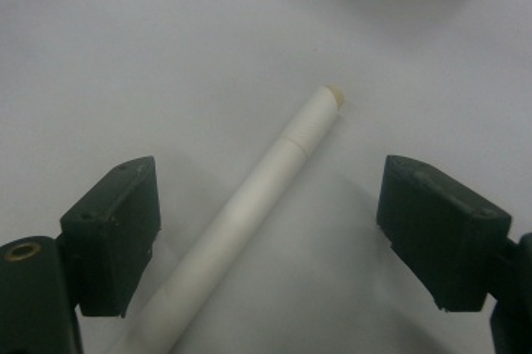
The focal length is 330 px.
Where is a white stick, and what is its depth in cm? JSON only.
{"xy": [175, 303], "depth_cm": 8.7}
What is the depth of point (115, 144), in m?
0.121
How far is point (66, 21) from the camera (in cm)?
14.9
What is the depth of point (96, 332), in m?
0.093
